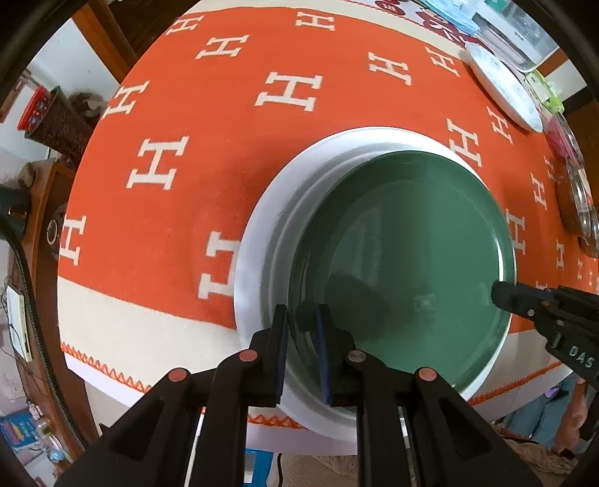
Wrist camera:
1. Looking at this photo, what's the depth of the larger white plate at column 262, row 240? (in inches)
4.9 in
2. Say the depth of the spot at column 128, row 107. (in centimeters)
14.3 cm
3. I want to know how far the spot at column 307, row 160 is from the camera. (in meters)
0.129 m
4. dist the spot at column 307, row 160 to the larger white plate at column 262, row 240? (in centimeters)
5.4 cm
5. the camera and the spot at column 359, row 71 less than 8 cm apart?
no
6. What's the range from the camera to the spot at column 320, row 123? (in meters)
0.152 m
